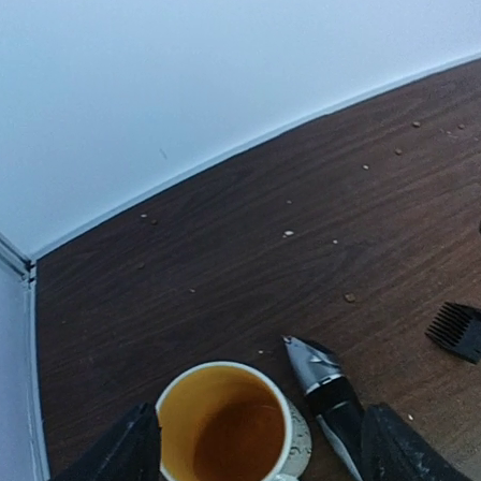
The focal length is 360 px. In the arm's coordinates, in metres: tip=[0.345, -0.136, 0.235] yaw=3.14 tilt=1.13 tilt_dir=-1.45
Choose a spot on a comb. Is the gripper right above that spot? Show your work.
Comb: at (464, 329)
Going straight down, the gripper lands at: (327, 465)
Offset right in the image ≈ 0.139 m
Offset up in the image ≈ 0.103 m
Image right, in the arm's axes = (cos(yaw), sin(yaw)) = (cos(3.14), sin(3.14)) = (-1.000, 0.002)
Image up, in the arm's axes = (-sin(yaw), cos(yaw)) = (-0.002, -1.000)
Move = offset right · image right + offset up · image up = 0.139 · (-1.000, 0.002) + 0.103 · (-0.002, -1.000) = (-0.139, -0.103) m
Goal = tip + move = (0.345, -0.136) + (-0.139, -0.103) = (0.206, -0.239) m
Distance to move = √((-0.139)² + (-0.103)²) = 0.173 m
Lined up (within 0.02 m)? 0.173 ≥ 0.02, so no
